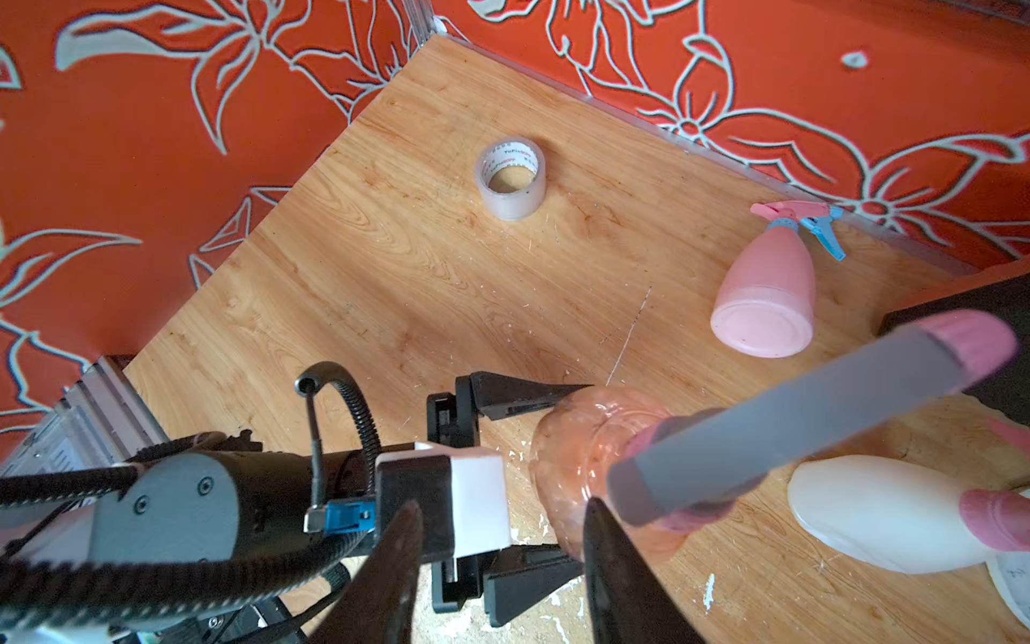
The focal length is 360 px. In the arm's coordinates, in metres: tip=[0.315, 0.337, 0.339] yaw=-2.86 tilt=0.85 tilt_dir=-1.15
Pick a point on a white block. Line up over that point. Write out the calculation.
White block: pixel (478, 501)
Going straight down, the gripper lands at: (552, 481)
Error right in the image ~ -0.016 m
Error up in the image ~ 0.001 m
Image right, in the arm's axes = (cos(yaw), sin(yaw)) = (cos(-2.86), sin(-2.86)) = (-0.961, -0.278)
Image up, in the arm's axes = (-sin(yaw), cos(yaw)) = (0.278, -0.961)
Move = error right * image right + error up * image up = -0.016 * (-0.961, -0.278) + 0.001 * (0.278, -0.961) = (0.016, 0.003) m
Goal = tip + move = (0.315, 0.337) + (0.016, 0.003) = (0.331, 0.340) m
Length of the move = sqrt(0.016**2 + 0.003**2) = 0.016 m
Lined up already (within 0.02 m)? 0.016 < 0.02, so yes
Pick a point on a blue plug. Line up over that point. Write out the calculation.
Blue plug: pixel (346, 516)
Going straight down, the gripper lands at: (552, 481)
Error right in the image ~ -0.065 m
Error up in the image ~ -0.004 m
Image right, in the arm's axes = (cos(yaw), sin(yaw)) = (cos(-2.86), sin(-2.86)) = (-0.961, -0.278)
Image up, in the arm's axes = (-sin(yaw), cos(yaw)) = (0.278, -0.961)
Move = error right * image right + error up * image up = -0.065 * (-0.961, -0.278) + (-0.004) * (0.278, -0.961) = (0.061, 0.022) m
Goal = tip + move = (0.315, 0.337) + (0.061, 0.022) = (0.376, 0.359) m
Length of the move = sqrt(0.061**2 + 0.022**2) = 0.065 m
Lined up already (within 0.02 m)? 0.065 >= 0.02, so no
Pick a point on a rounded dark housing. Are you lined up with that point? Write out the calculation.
Rounded dark housing: pixel (184, 501)
Going straight down, the gripper lands at: (552, 481)
Error right in the image ~ -0.138 m
Error up in the image ~ -0.002 m
Image right, in the arm's axes = (cos(yaw), sin(yaw)) = (cos(-2.86), sin(-2.86)) = (-0.961, -0.278)
Image up, in the arm's axes = (-sin(yaw), cos(yaw)) = (0.278, -0.961)
Move = error right * image right + error up * image up = -0.138 * (-0.961, -0.278) + (-0.002) * (0.278, -0.961) = (0.132, 0.040) m
Goal = tip + move = (0.315, 0.337) + (0.132, 0.040) = (0.447, 0.377) m
Length of the move = sqrt(0.132**2 + 0.040**2) = 0.138 m
Lined up (within 0.02 m)? 0.138 >= 0.02, so no
